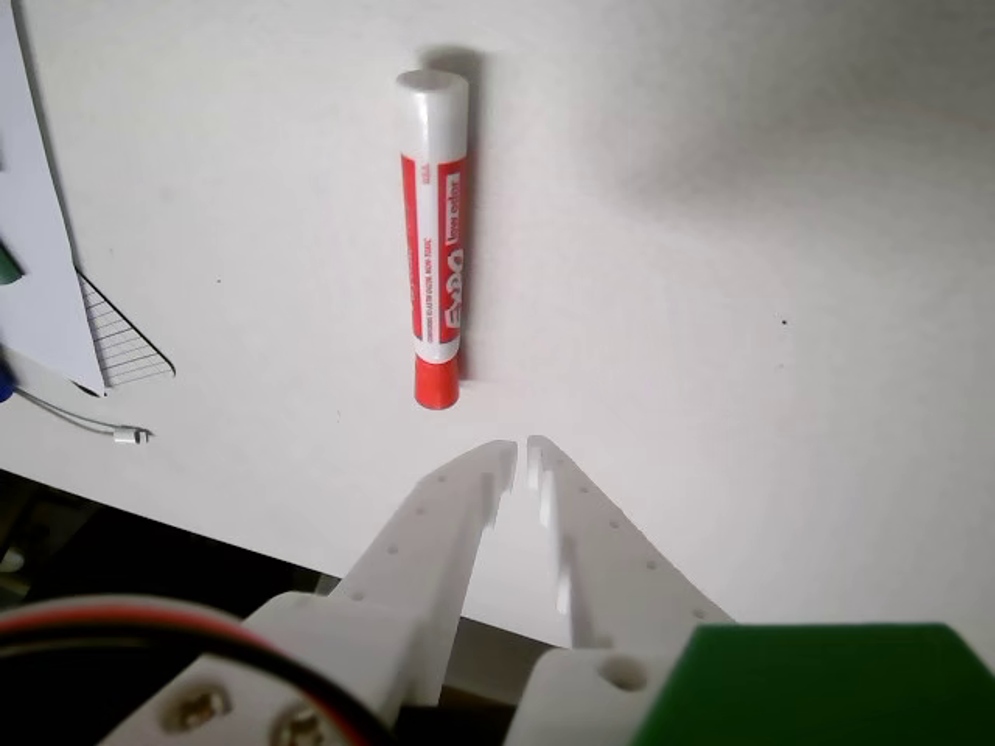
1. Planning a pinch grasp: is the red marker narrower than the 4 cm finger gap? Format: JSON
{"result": true}
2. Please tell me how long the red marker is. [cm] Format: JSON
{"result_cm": 11.5}
